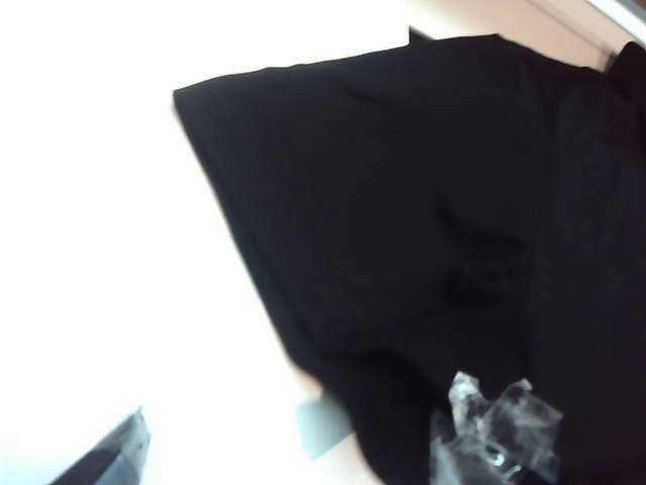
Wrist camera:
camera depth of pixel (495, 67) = 254 millimetres
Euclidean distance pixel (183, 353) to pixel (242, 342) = 18 millimetres
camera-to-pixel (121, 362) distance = 122 millimetres
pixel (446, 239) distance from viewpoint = 196 millimetres
